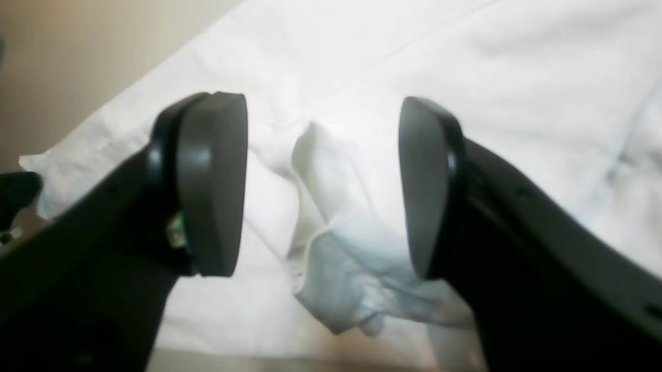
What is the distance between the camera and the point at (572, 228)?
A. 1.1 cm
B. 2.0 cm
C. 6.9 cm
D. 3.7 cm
C.
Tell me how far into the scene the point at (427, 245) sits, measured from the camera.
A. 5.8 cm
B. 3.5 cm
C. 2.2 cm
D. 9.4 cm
D.
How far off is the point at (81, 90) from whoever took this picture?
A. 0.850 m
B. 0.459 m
B.
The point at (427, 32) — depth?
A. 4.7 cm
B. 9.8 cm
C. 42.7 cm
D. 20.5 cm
D.
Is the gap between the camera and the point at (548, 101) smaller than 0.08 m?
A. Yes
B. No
B.
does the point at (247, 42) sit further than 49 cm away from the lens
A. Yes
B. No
B.
